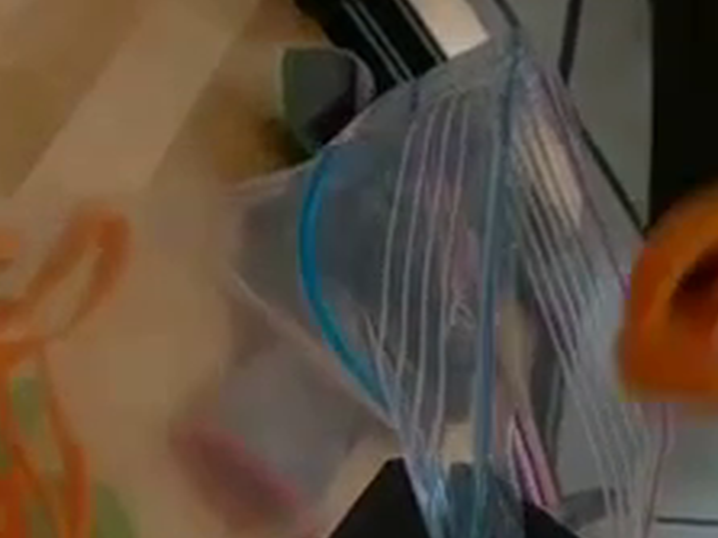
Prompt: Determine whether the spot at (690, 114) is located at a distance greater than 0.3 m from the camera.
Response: Nope.

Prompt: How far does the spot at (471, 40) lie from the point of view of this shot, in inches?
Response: 30.7 in.

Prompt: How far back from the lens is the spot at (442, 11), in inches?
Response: 29.2 in.

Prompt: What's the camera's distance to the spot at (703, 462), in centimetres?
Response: 320.1 cm.

